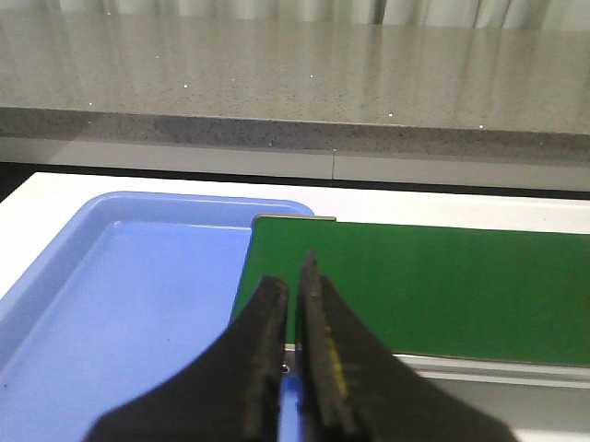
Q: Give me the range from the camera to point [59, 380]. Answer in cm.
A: 35
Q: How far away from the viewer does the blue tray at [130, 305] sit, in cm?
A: 42
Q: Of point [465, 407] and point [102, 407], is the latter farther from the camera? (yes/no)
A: yes
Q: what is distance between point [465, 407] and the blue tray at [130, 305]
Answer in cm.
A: 41
